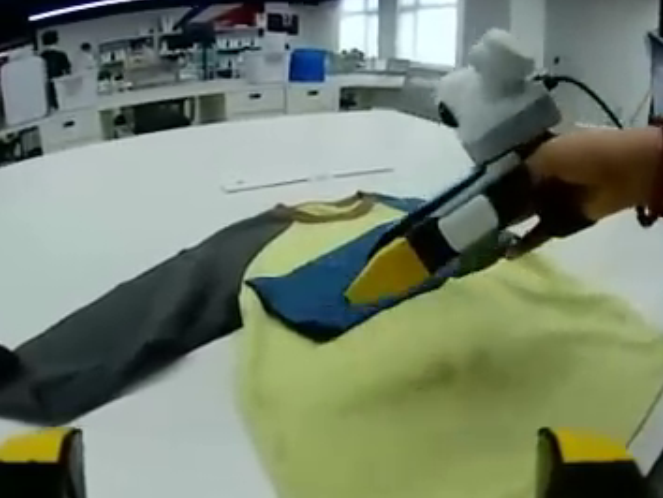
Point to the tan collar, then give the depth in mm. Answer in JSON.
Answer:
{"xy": [326, 208], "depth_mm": 493}

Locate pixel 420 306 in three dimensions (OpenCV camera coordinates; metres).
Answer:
(0.076, 0.048, 0.328)

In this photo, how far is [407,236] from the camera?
241 millimetres

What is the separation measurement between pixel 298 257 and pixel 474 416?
23.0cm

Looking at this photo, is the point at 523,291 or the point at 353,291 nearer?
the point at 353,291

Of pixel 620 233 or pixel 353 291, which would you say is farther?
pixel 620 233

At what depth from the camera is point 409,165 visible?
72.7cm

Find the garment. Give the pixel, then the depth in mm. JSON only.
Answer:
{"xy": [439, 390], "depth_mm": 245}

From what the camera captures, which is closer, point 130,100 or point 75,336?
point 75,336

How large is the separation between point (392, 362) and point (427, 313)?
6.8 centimetres

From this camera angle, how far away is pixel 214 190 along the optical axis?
58.3cm

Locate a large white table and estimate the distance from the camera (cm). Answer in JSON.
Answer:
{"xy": [64, 231], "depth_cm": 45.2}

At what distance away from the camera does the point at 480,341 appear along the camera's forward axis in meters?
0.289

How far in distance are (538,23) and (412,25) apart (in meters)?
2.479

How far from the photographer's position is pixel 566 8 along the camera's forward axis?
3818mm

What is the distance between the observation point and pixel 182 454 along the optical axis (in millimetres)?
194

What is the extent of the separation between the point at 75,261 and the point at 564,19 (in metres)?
5.810

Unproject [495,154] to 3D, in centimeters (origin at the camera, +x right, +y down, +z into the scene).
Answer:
(10.5, -6.1, 23.1)

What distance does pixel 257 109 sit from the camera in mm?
2440

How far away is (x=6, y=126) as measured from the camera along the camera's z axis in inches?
67.26
